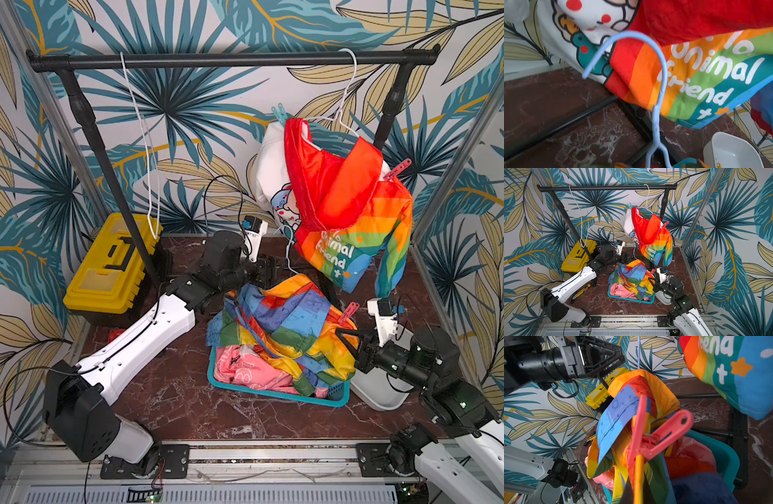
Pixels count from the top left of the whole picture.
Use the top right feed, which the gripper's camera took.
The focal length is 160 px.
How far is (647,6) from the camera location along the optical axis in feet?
0.405

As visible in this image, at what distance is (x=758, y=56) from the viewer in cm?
18.0

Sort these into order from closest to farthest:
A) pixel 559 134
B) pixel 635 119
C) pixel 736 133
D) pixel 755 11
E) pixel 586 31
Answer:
pixel 755 11, pixel 586 31, pixel 559 134, pixel 635 119, pixel 736 133

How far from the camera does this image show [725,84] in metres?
0.212

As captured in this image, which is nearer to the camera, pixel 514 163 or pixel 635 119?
pixel 514 163

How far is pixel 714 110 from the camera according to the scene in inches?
9.96

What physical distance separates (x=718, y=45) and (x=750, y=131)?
2.066ft

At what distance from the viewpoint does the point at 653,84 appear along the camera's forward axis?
0.220 m

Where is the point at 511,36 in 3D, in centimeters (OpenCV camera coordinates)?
(-30.2, -10.5, 41.4)

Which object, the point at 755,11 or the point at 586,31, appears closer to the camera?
the point at 755,11

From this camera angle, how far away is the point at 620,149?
16.45 inches

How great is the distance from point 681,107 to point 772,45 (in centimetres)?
13.9

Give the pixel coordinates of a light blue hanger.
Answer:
(658,103)

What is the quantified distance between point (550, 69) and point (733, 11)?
20.53 inches

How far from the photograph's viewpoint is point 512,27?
0.402 metres

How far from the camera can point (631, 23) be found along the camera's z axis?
5.68 inches

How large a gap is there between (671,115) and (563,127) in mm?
252

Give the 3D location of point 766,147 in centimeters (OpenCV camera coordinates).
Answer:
(50.4, 23.2, 60.7)
